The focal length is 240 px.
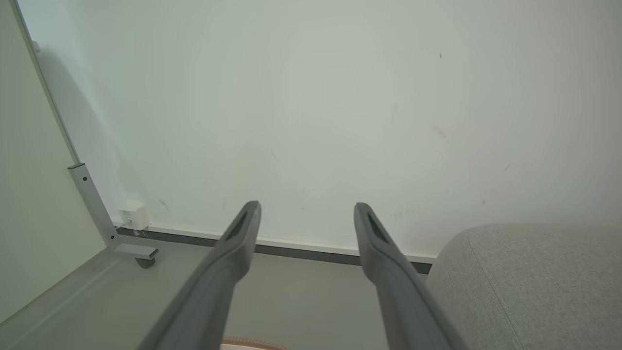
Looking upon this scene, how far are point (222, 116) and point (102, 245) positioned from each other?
623mm

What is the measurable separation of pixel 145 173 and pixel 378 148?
0.796 meters

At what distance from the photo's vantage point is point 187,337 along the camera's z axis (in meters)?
0.055

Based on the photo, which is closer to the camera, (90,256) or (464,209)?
(464,209)

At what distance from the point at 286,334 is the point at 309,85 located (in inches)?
24.42

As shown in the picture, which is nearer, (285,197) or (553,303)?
(553,303)

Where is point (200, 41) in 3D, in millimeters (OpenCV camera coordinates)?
(-279, -387, 589)

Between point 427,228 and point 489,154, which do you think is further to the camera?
point 427,228

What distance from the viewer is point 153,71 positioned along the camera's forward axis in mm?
656

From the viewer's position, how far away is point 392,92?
53.4 centimetres

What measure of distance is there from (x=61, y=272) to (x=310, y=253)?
756mm

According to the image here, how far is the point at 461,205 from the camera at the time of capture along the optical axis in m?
0.610

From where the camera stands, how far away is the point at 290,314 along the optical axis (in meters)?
0.641

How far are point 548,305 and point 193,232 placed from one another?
96.1 centimetres

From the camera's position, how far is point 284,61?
1.843 feet

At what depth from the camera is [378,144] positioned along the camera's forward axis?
0.592 m

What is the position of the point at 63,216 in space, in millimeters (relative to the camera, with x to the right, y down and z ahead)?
(-734, 68, 674)

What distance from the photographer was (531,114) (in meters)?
0.482

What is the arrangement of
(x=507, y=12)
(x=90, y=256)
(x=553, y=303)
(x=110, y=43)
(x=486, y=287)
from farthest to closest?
(x=90, y=256), (x=110, y=43), (x=507, y=12), (x=486, y=287), (x=553, y=303)

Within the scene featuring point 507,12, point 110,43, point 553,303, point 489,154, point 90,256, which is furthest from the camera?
point 90,256

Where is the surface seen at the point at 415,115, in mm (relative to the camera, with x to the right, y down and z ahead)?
(242, -181, 542)

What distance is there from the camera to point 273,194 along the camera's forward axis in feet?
2.421

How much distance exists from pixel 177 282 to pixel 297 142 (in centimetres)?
59.3
